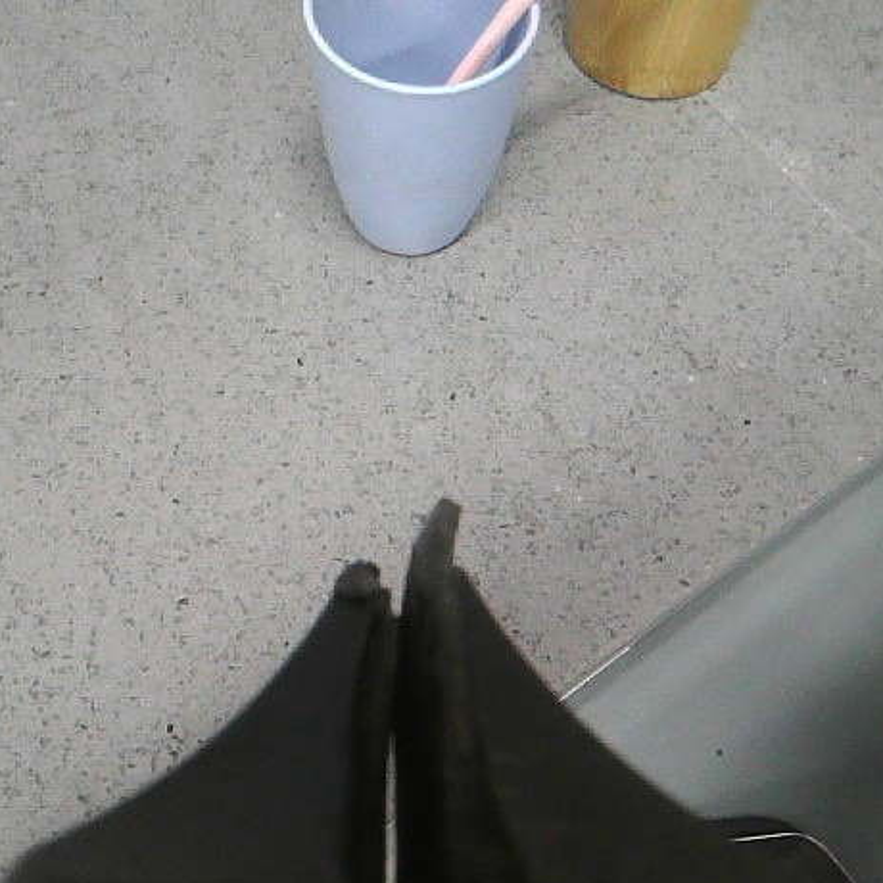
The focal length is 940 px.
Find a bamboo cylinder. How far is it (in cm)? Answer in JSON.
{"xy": [653, 48], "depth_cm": 41.8}
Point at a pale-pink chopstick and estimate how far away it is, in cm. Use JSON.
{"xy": [475, 62], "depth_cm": 32.5}
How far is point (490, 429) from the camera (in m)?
0.363
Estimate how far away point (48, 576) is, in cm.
33.0
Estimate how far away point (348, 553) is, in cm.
33.8
